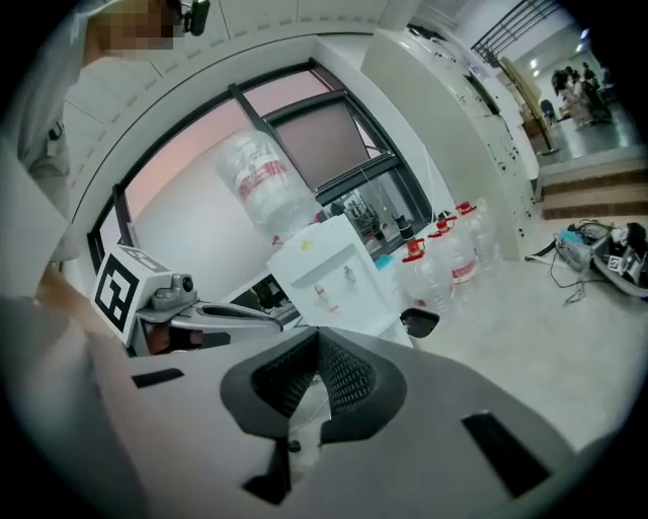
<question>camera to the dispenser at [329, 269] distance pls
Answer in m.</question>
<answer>0.499 m</answer>
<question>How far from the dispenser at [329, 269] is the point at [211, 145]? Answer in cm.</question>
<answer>155.0 cm</answer>
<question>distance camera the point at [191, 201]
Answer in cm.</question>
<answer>103.7 cm</answer>
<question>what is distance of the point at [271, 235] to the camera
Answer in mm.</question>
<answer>531 mm</answer>
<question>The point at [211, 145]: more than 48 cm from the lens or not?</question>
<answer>yes</answer>
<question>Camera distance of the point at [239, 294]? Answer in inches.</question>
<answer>44.8 in</answer>
